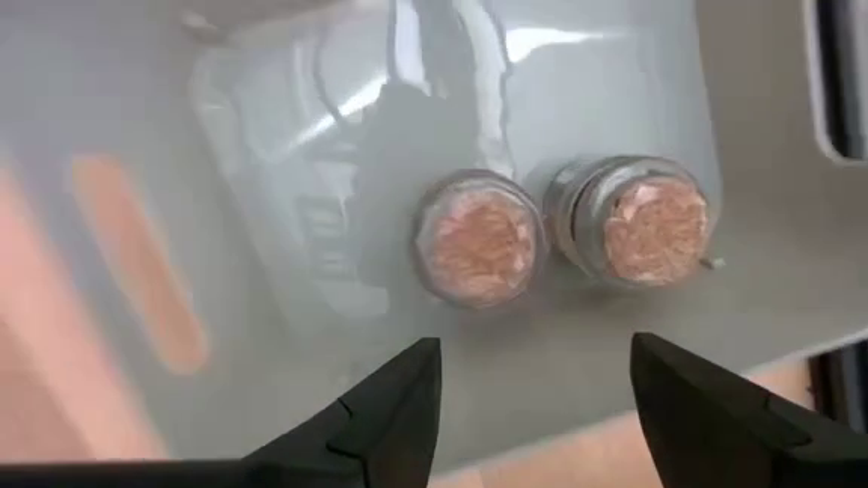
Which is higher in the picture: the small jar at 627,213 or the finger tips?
the small jar at 627,213
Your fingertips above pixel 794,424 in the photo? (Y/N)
Y
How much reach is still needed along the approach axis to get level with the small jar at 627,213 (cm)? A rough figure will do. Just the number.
3
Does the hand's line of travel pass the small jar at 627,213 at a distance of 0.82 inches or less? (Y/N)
N
